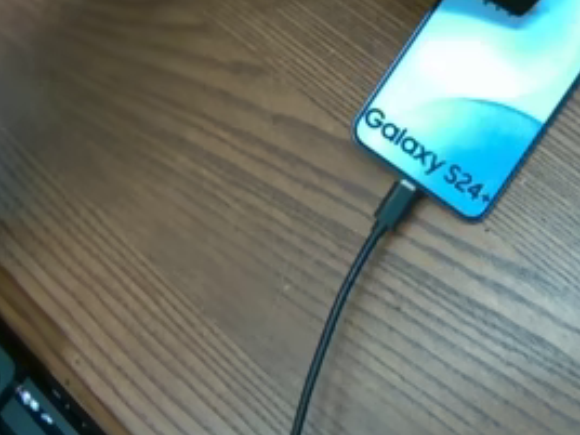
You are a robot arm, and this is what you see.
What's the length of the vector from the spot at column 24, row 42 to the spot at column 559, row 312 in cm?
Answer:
34.9
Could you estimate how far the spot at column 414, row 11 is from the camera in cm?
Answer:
35.9
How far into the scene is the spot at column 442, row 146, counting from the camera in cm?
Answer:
33.2
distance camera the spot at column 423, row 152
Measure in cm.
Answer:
33.4
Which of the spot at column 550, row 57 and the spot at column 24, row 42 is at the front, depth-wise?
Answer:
spot at column 550, row 57
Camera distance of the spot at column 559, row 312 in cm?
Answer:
30.8
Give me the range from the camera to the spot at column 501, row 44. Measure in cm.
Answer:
32.9
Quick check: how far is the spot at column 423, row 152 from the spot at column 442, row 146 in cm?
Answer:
1.0
